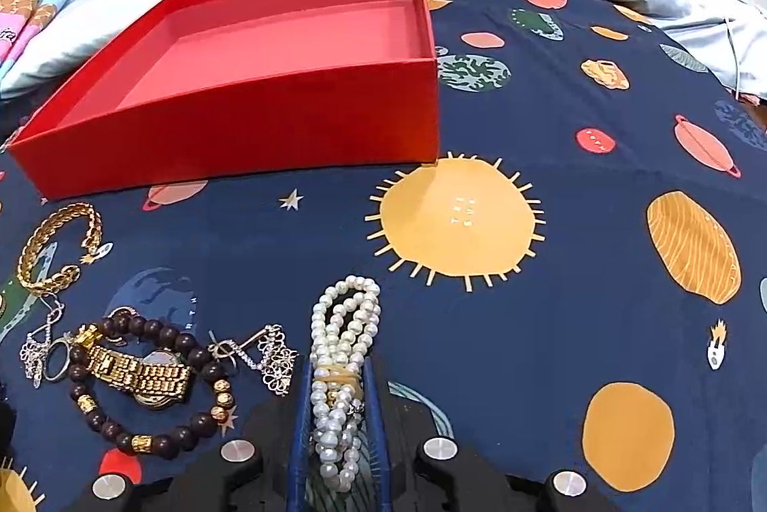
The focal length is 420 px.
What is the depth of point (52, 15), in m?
0.518
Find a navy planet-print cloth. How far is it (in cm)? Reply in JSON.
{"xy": [609, 252], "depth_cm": 13.8}
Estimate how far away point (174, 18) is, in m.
0.337
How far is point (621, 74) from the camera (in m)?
0.212
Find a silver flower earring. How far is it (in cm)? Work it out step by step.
Location: (269, 354)
Edge pixels: (249, 367), (277, 324)
Apparent size = sqrt((277 - 249)^2 + (367 - 324)^2) = 51 px
Real size: about 1.8 cm
Distance = focal length * real size / apparent size = 420 * 1.8 / 51 = 14.8 cm
